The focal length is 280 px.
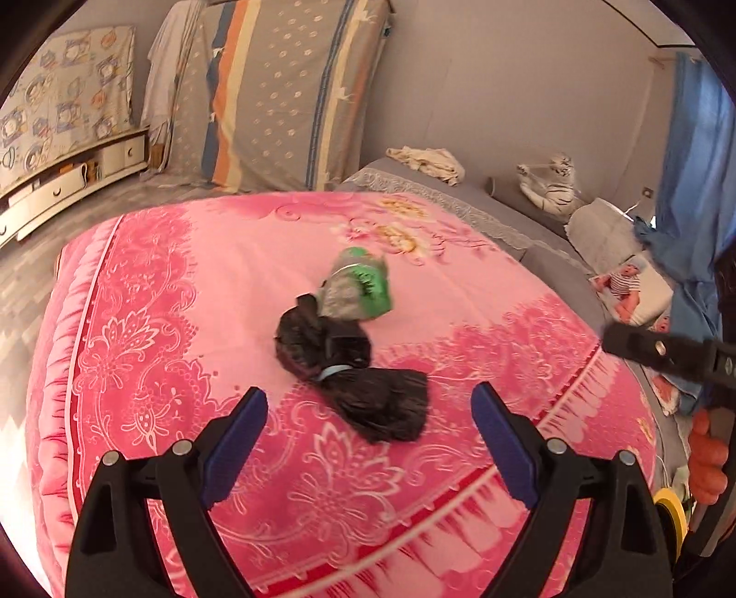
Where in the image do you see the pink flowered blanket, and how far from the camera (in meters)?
(161,322), 0.192 meters

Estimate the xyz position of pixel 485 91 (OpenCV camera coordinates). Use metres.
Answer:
(0.885, -1.675, 1.524)

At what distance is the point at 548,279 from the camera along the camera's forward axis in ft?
3.279

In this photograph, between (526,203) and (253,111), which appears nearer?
(253,111)

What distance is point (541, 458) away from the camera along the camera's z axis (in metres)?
0.066

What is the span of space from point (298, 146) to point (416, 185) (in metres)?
0.920

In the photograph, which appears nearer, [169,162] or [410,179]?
[410,179]

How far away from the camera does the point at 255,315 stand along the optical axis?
0.231 metres

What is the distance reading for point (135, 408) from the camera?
0.134m

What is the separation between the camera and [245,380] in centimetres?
18.3

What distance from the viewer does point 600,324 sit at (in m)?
0.792

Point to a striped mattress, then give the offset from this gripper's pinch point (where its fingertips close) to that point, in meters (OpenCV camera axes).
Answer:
(285,91), offset (-0.552, -1.496, 1.262)

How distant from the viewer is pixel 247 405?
0.317 feet

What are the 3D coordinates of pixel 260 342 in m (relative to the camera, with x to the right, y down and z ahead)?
(-0.086, 0.023, 0.212)

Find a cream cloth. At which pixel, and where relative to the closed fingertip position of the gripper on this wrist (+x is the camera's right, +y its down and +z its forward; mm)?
(428, 163), offset (374, -979, 1458)

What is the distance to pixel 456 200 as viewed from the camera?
1296 mm

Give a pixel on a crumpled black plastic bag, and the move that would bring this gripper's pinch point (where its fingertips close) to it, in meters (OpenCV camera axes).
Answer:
(350, 368), offset (-0.013, 0.004, 0.066)

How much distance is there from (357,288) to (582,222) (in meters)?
2.222

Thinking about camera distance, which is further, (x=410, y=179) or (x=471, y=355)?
(x=410, y=179)

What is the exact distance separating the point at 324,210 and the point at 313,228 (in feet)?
0.244

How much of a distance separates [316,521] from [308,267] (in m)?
0.248

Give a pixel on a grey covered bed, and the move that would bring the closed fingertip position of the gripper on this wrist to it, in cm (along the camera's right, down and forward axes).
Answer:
[460, 202], offset (45.4, -58.3, 116.0)
